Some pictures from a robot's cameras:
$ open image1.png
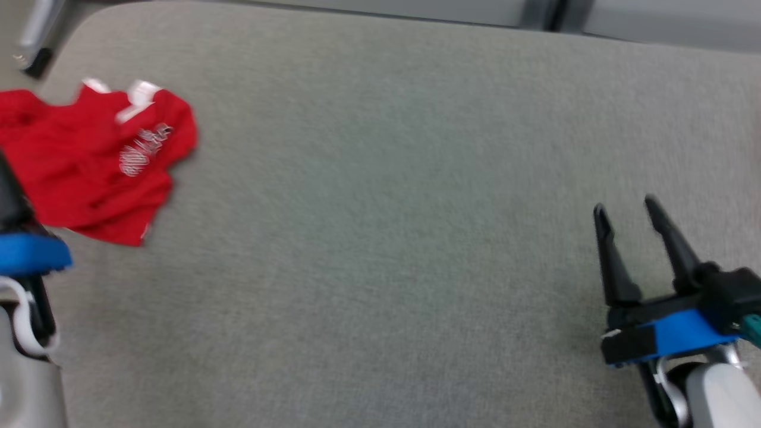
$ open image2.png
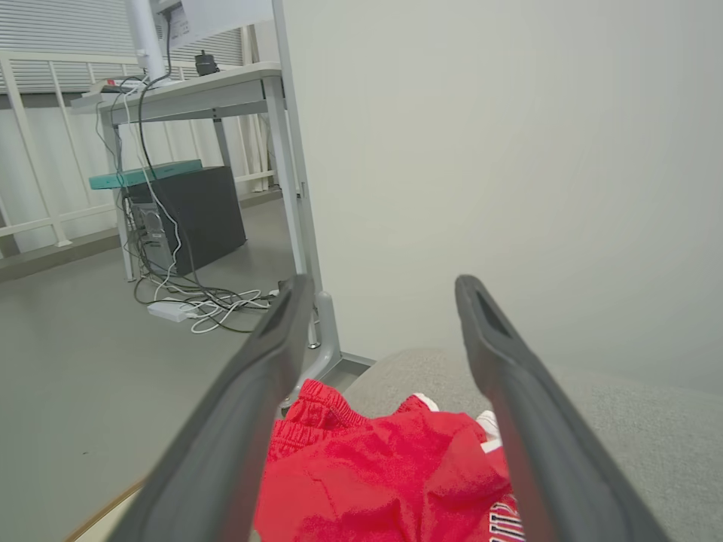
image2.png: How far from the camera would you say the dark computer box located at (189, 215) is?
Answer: Roughly 1.805 m from the viewpoint.
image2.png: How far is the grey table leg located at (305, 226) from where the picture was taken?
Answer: Roughly 0.899 m.
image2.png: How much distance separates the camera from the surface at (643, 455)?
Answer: Somewhere near 0.256 m.
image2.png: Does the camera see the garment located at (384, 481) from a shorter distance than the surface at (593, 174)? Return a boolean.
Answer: True
